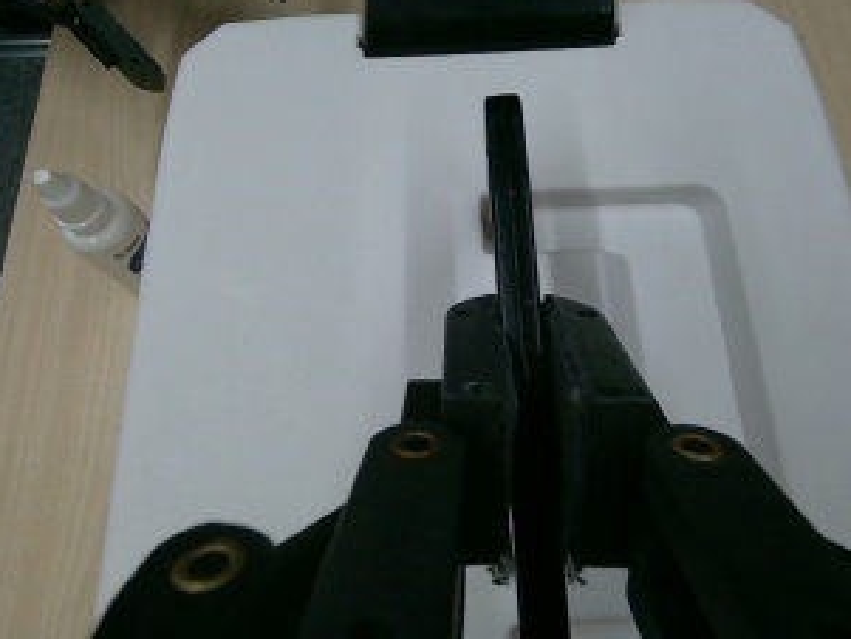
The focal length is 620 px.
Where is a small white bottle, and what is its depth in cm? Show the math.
Pixel: (103, 221)
Opposite edges: (73, 248), (115, 191)
Size in the image = sqrt((115 - 73)^2 + (248 - 191)^2) = 71 px
True size ≈ 2.8 cm
Distance from the camera = focal length * true size / size in the image = 620 * 2.8 / 71 = 24.5 cm
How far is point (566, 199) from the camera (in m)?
0.146
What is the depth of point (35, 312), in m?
0.295
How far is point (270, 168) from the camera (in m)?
0.147
